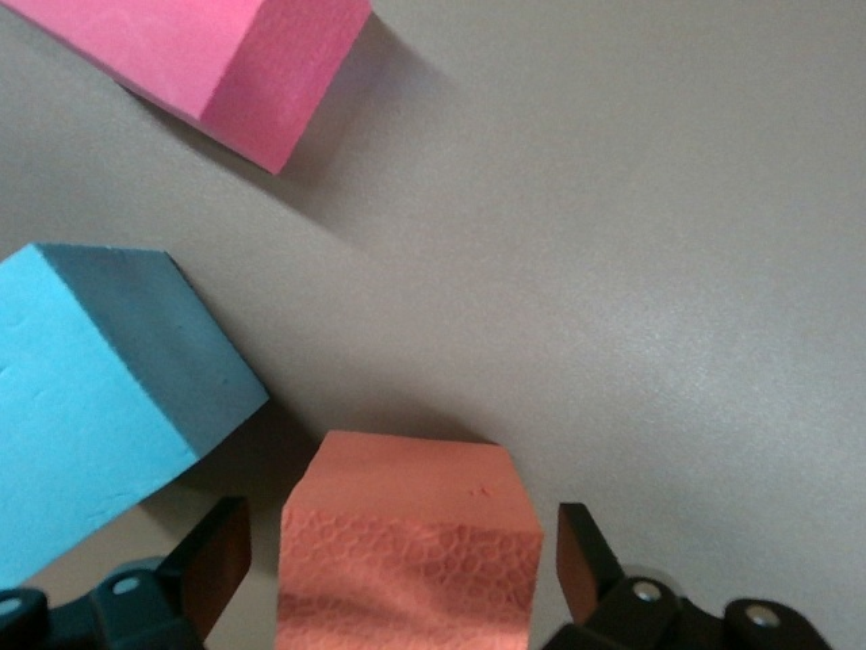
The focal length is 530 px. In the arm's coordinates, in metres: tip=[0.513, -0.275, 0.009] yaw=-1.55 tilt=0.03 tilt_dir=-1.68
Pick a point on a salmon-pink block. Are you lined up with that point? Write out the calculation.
Salmon-pink block: pixel (410, 549)
Where the gripper would land: (404, 529)
Gap right in the image ≈ 0.003 m
Gap up in the image ≈ 0.017 m (measured in the arm's xy plane; from this camera angle, the point appears below the landing spot)
Image right, in the arm's axes = (cos(yaw), sin(yaw)) = (cos(-1.55), sin(-1.55)) = (0.021, -1.000)
Image up, in the arm's axes = (-sin(yaw), cos(yaw)) = (1.000, 0.021)
Move = gap right × image right + gap up × image up = 0.003 × (0.021, -1.000) + 0.017 × (1.000, 0.021) = (0.017, -0.003) m
Goal = tip + move = (0.513, -0.275) + (0.017, -0.003) = (0.530, -0.278) m
Distance to move = √(0.017² + (-0.003)²) = 0.017 m
Lined up (within 0.02 m)? 0.017 < 0.02, so yes
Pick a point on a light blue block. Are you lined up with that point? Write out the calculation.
Light blue block: pixel (125, 382)
Where the gripper would land: (404, 529)
Gap right in the image ≈ -0.059 m
Gap up in the image ≈ 0.056 m
Image right, in the arm's axes = (cos(yaw), sin(yaw)) = (cos(-1.55), sin(-1.55)) = (0.021, -1.000)
Image up, in the arm's axes = (-sin(yaw), cos(yaw)) = (1.000, 0.021)
Move = gap right × image right + gap up × image up = -0.059 × (0.021, -1.000) + 0.056 × (1.000, 0.021) = (0.055, 0.060) m
Goal = tip + move = (0.513, -0.275) + (0.055, 0.060) = (0.568, -0.215) m
Distance to move = √(0.055² + 0.060²) = 0.081 m
Lined up (within 0.02 m)? 0.081 ≥ 0.02, so no
